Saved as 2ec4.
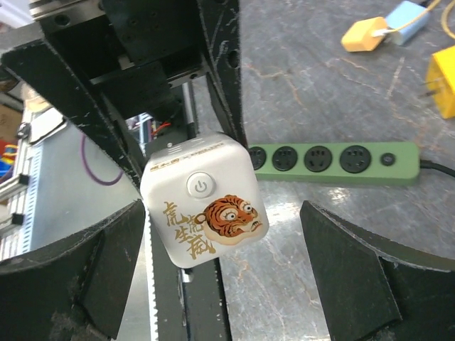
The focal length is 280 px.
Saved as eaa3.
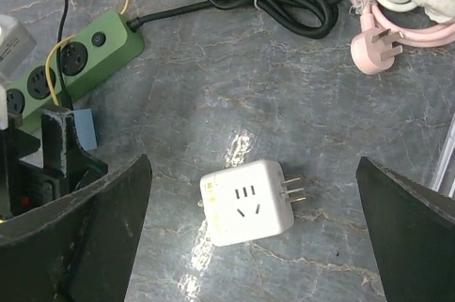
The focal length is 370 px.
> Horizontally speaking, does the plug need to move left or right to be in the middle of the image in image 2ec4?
left
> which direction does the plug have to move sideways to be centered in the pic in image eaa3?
left
